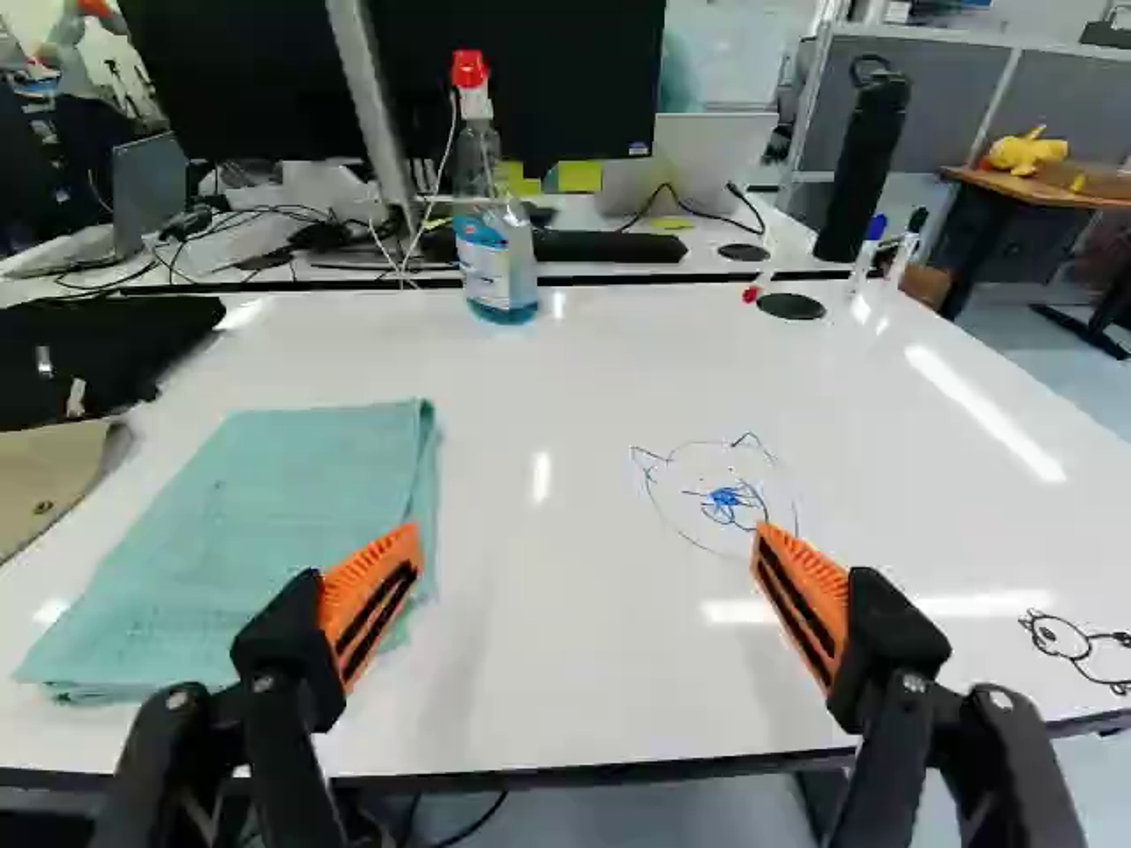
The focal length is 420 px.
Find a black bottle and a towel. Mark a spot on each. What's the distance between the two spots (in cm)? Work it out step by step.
Black bottle: at (863, 161), depth ≈ 59.9 cm
Towel: at (267, 525), depth ≈ 27.3 cm
Offset in the image plane ≈ 76.3 cm
Depth offset = 59.9 - 27.3 = 32.6 cm
Straight-line distance = sqrt(offset in the image plane^2 + depth offset^2) = sqrt(76.3^2 + 32.6^2) = 83.0 cm
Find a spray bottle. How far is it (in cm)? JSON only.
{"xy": [495, 246], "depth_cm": 48.3}
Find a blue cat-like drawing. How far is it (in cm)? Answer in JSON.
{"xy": [720, 502], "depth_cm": 31.2}
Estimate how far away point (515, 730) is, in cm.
19.8
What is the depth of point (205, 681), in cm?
20.2
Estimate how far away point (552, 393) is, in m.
0.423
